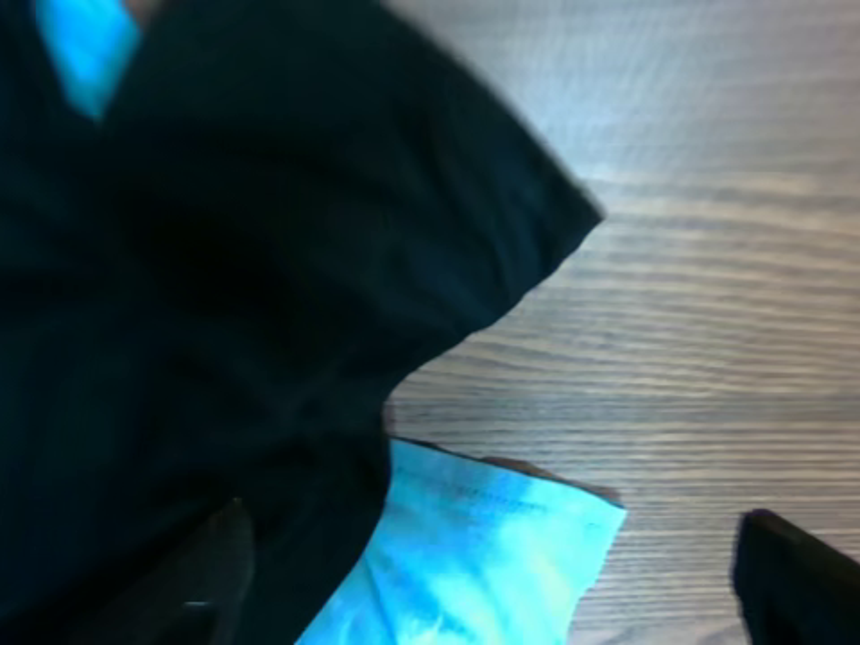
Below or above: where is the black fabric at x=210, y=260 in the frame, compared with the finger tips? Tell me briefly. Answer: In the frame, the black fabric at x=210, y=260 is above the finger tips.
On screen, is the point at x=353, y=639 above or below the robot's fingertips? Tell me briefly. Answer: The point at x=353, y=639 appears below the robot's fingertips in the frame.
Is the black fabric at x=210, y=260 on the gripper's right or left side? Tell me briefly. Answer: The lateral correction needed for the black fabric at x=210, y=260 is to the left.
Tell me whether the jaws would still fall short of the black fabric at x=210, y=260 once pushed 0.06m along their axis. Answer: yes
